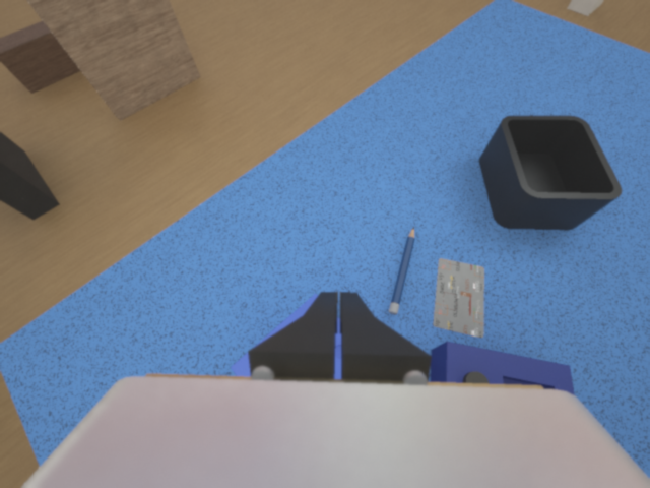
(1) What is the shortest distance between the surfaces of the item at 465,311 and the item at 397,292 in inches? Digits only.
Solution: 1.3
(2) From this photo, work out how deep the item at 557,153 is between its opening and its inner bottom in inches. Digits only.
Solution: 2.3
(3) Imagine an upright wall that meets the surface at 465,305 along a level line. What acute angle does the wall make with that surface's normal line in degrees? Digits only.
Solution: 0
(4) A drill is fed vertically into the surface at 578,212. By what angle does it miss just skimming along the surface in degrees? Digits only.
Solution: 0
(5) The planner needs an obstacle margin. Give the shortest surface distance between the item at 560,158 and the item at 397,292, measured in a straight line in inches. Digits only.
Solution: 4.3
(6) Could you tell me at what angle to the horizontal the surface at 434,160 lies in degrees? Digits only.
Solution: 0
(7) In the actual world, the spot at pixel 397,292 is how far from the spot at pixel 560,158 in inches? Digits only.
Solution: 12.1
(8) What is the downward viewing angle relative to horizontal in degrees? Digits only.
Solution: 62
